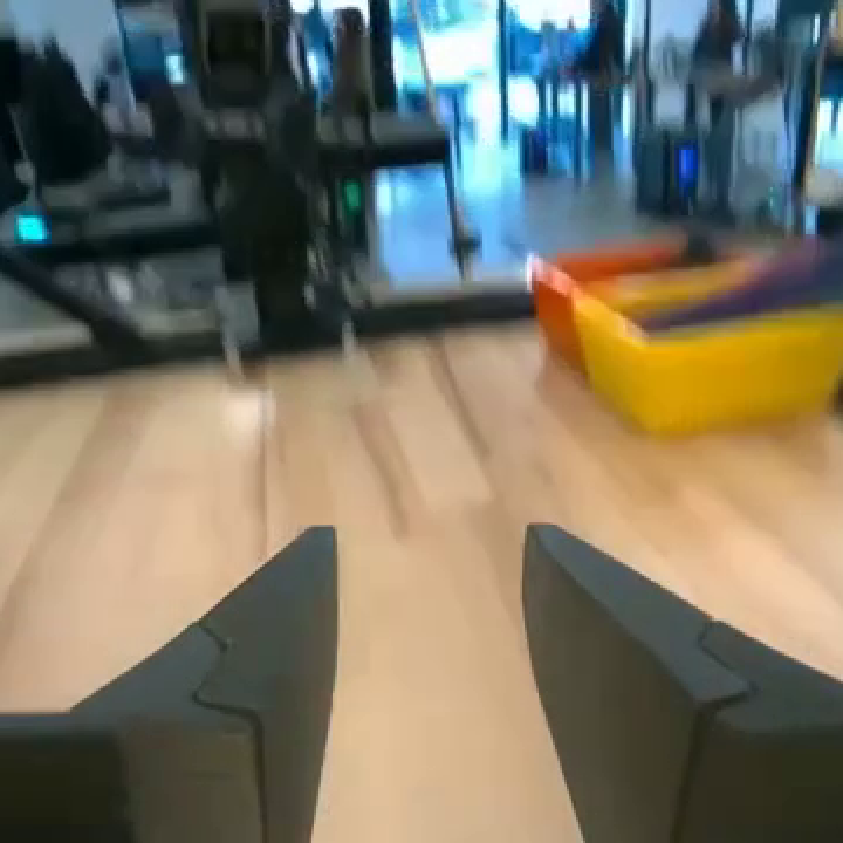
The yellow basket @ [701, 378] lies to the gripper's right.
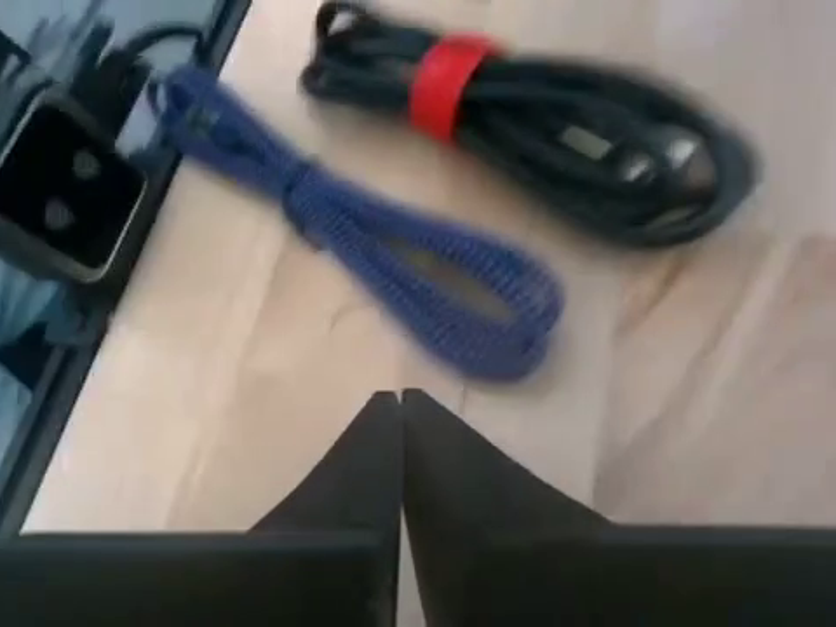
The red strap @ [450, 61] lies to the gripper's right.
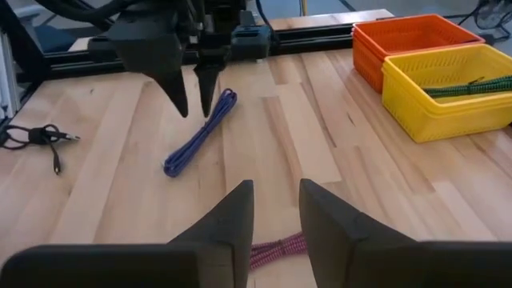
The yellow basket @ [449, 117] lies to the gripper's right.
